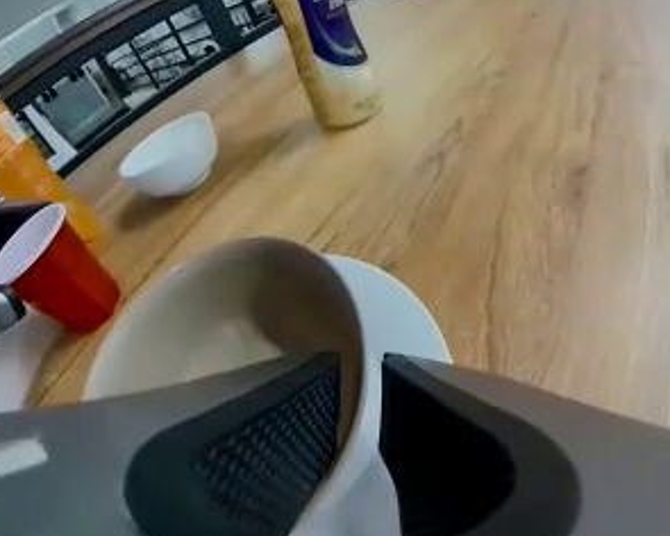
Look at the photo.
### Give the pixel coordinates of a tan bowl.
(223, 321)

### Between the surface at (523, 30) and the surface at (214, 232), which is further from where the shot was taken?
the surface at (523, 30)

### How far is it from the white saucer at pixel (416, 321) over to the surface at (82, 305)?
23.5 cm

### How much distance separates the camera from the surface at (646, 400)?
9.9 cm

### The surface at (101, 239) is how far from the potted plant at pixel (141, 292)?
not visible

